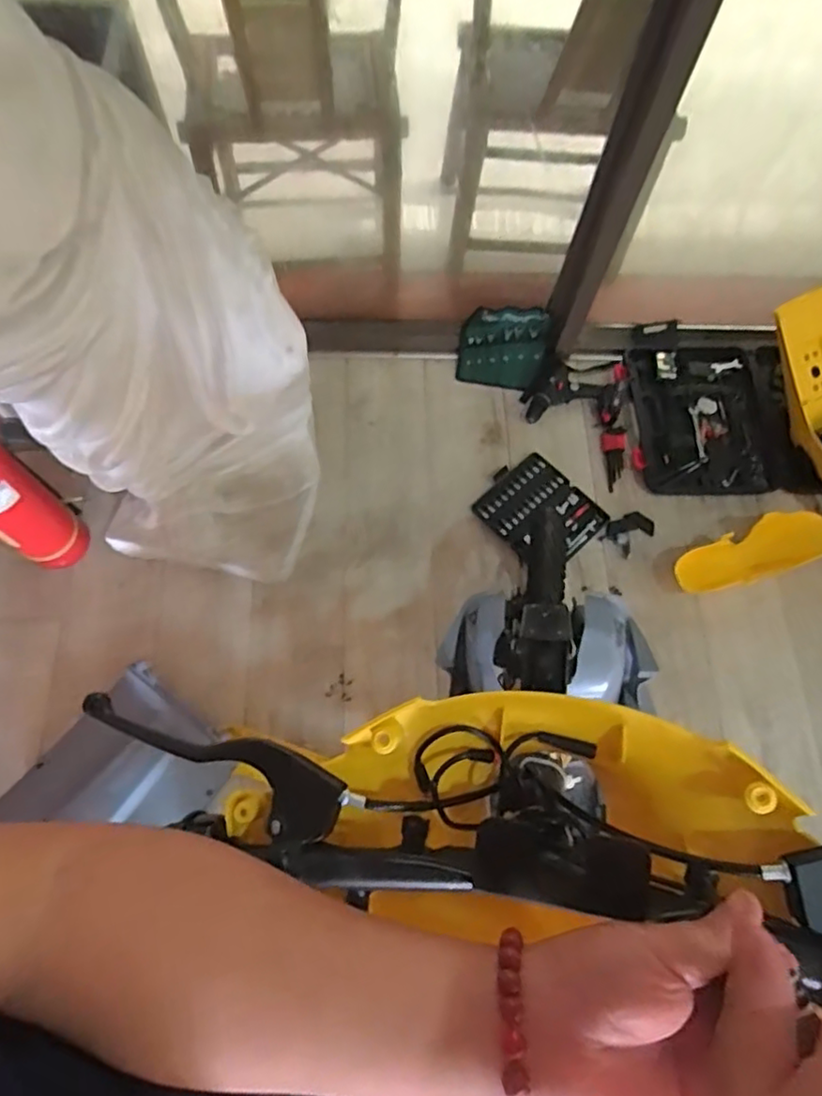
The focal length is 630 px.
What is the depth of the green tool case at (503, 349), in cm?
155.7
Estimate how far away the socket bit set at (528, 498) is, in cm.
147.0
